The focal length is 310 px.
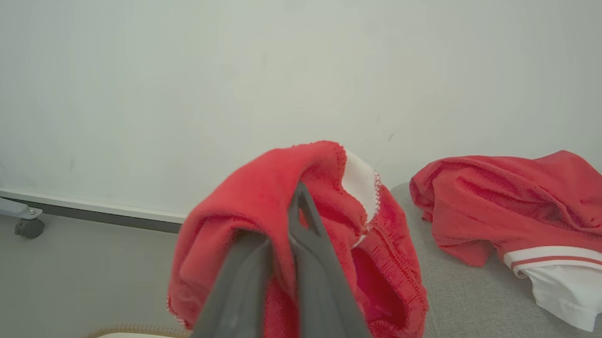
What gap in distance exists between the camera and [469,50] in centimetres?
53.8

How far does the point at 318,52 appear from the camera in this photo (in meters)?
0.577

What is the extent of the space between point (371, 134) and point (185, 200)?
1.615ft

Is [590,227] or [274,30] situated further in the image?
[274,30]

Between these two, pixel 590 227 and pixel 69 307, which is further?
pixel 69 307

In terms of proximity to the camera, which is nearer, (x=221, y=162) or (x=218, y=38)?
(x=218, y=38)

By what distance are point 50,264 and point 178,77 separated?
0.572 metres

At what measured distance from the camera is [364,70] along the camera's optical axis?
1.899 ft

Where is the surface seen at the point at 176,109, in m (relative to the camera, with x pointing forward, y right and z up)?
(0.667, -0.278, 0.134)

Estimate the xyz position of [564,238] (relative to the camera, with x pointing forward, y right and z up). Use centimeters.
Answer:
(28.0, 25.1, -6.6)

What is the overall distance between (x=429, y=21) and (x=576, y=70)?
27.4 cm

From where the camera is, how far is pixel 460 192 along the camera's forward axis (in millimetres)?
329

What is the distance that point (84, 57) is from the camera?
2.111 feet

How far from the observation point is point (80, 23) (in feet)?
2.012

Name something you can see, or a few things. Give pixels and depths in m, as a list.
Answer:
- red garment (522, 208): 0.307 m

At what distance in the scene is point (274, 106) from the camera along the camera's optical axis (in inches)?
24.95

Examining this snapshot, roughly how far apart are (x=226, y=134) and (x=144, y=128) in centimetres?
20.2

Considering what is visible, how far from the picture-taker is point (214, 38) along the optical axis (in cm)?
59.2
